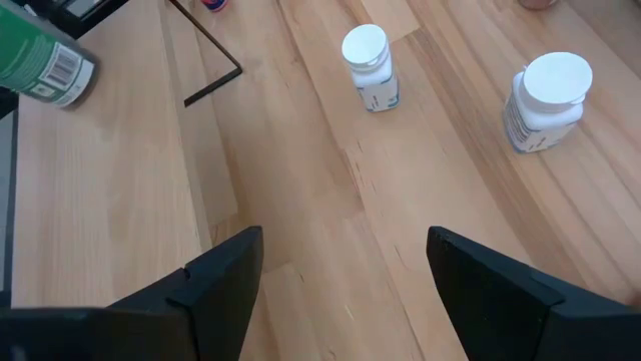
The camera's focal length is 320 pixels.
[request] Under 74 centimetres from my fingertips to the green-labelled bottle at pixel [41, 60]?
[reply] yes
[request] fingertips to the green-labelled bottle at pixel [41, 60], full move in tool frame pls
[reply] 23.8 centimetres to the left, 5.7 centimetres up, 18.6 centimetres forward
